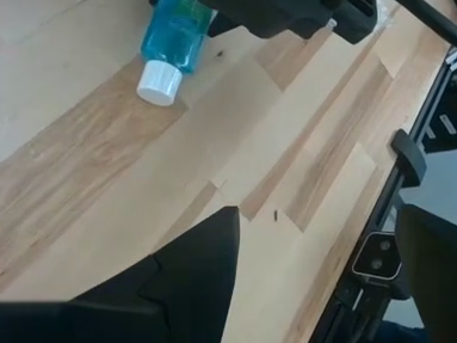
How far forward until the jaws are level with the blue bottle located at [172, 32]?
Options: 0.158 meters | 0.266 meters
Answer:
0.158 meters
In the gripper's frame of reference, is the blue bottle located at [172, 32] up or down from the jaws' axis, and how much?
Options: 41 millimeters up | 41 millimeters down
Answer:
41 millimeters up
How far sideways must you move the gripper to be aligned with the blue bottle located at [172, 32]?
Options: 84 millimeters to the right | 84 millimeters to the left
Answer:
84 millimeters to the left
